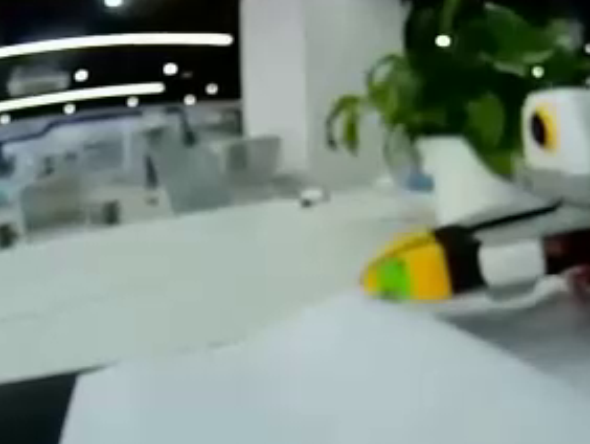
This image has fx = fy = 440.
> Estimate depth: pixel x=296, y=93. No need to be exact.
Roughly 329 cm.
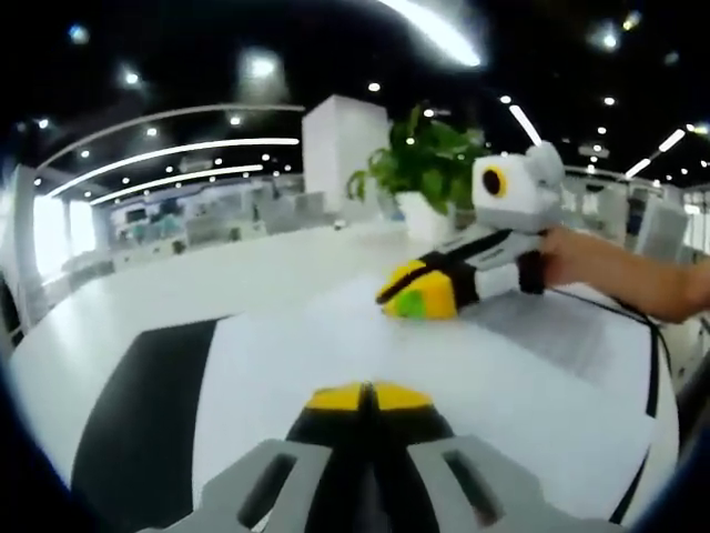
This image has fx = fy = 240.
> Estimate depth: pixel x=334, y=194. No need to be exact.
Roughly 317 cm.
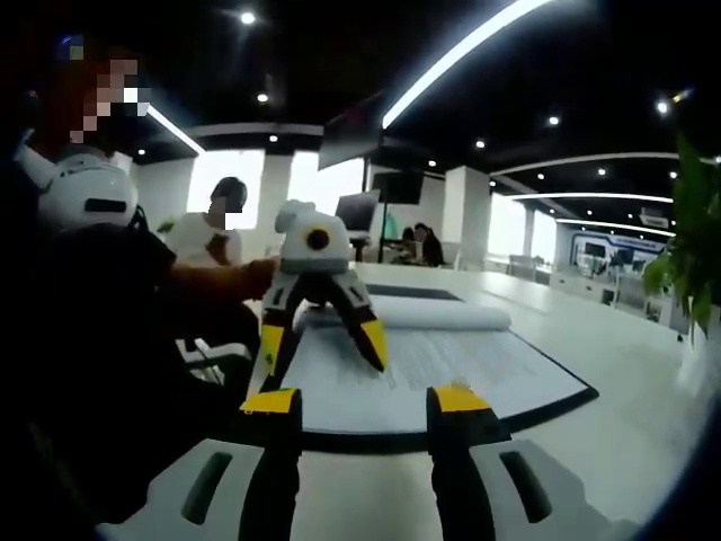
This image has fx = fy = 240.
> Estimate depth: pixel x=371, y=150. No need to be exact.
Roughly 101 cm.
